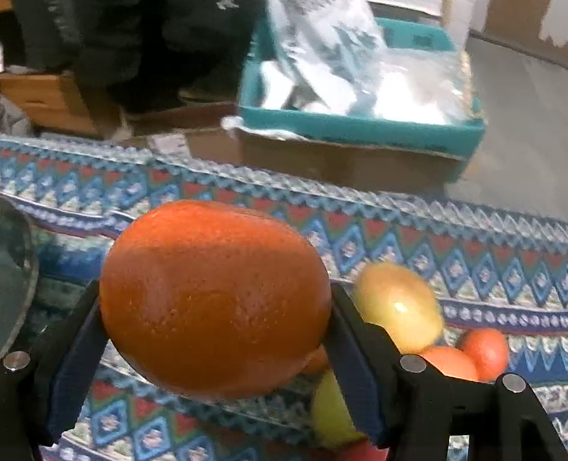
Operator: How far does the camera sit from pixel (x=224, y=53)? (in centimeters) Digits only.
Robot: 58.6
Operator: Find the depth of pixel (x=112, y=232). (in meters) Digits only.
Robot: 0.315
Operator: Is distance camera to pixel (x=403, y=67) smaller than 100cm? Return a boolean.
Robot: True
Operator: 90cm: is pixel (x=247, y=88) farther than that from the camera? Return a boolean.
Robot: False
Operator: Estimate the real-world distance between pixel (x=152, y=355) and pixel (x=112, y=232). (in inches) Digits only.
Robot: 10.4
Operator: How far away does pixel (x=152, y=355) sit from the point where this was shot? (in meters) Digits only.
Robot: 0.082
